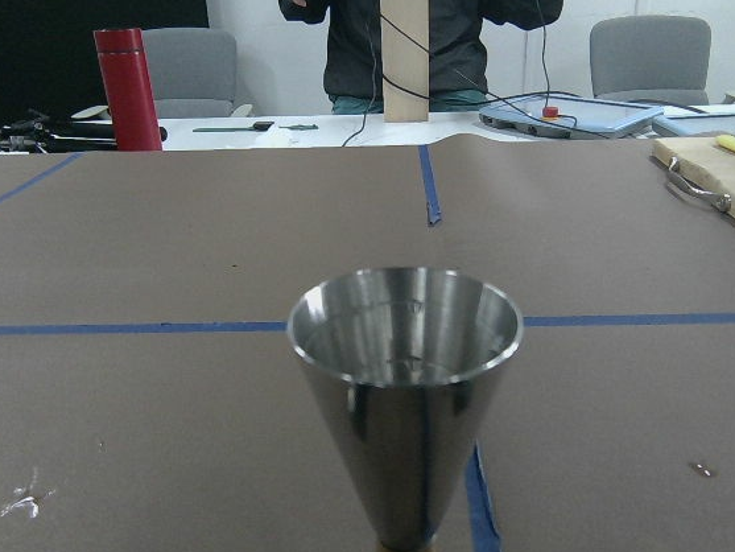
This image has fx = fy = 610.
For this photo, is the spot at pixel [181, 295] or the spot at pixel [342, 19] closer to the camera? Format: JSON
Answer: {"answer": "spot at pixel [181, 295]"}
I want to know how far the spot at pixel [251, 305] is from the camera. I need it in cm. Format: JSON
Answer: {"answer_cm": 38.1}
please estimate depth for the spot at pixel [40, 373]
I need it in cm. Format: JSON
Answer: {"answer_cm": 32.6}
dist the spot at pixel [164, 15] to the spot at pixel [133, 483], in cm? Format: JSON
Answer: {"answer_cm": 235.4}
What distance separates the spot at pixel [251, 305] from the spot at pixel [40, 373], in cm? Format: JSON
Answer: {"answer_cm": 11.8}
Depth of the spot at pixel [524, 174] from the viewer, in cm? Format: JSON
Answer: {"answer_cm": 59.4}
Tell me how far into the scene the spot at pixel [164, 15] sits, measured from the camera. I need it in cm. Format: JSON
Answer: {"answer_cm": 225.8}
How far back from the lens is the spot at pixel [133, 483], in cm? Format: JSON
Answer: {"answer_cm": 25.1}
